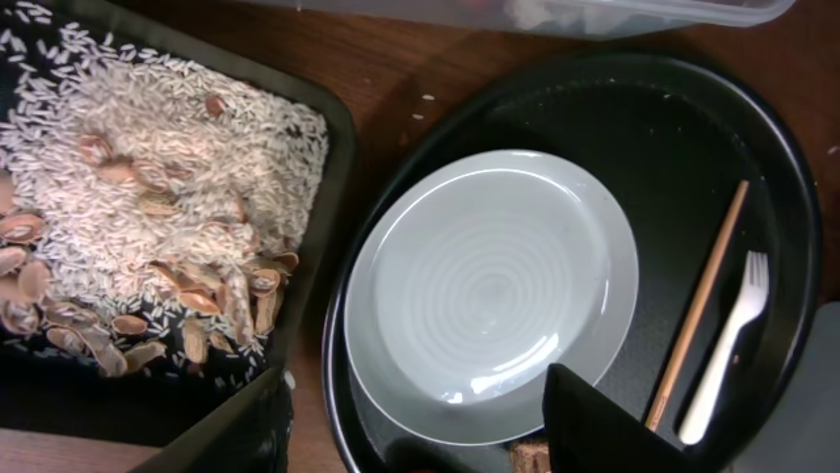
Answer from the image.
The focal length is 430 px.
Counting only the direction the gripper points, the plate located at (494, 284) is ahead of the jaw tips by 6in.
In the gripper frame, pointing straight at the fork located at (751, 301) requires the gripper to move down.
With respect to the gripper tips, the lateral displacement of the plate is 2in to the right.
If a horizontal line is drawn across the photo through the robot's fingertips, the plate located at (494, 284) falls above it.
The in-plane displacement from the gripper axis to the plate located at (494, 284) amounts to 2in to the right and 3in down.
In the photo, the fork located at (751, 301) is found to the right of the gripper.
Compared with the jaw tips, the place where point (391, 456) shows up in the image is lower.
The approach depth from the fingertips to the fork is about 8in.
